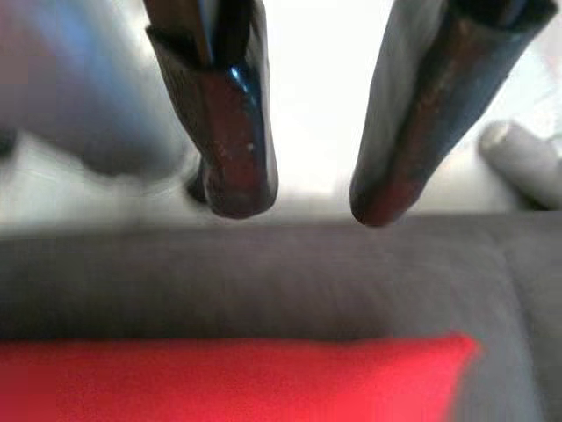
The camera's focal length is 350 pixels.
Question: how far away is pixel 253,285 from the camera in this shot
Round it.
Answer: roughly 0.25 metres

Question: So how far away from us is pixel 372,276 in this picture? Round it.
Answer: roughly 0.26 metres

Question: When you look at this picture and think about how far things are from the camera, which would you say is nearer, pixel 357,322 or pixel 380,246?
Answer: pixel 357,322

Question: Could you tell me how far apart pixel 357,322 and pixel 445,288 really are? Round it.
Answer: roughly 0.08 metres

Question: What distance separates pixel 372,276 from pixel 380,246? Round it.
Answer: roughly 0.03 metres

